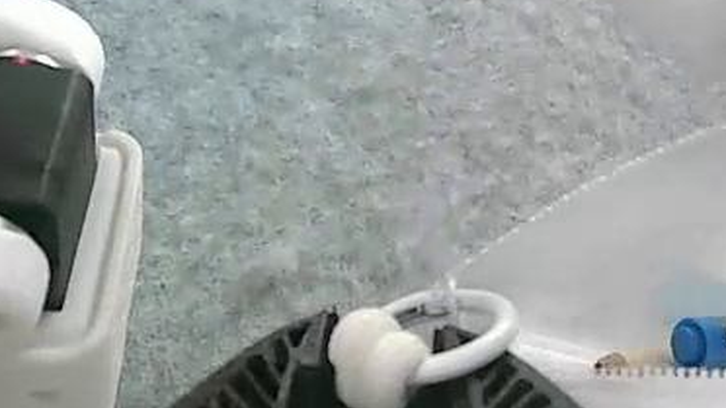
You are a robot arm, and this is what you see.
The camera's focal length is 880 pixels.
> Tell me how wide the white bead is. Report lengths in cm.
1.3 centimetres.
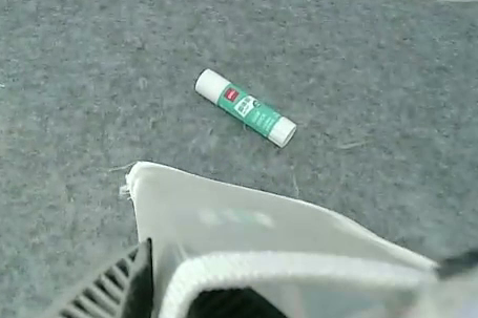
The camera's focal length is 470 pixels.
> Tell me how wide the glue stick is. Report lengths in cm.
1.9 centimetres.
